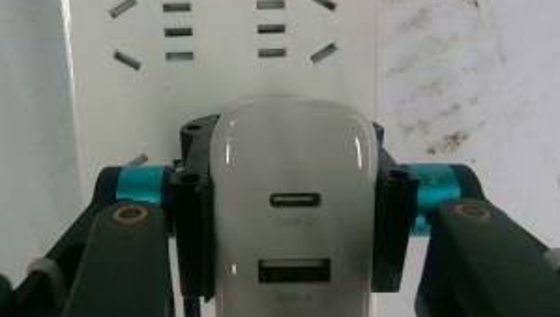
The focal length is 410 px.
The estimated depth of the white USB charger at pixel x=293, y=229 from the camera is 8.4 cm.
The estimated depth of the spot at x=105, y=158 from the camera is 11.1 cm.
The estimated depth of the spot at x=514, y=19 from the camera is 15.1 cm.
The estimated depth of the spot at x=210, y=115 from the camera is 11.3 cm.
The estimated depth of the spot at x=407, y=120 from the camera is 15.1 cm.
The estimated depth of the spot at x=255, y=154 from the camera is 8.2 cm.
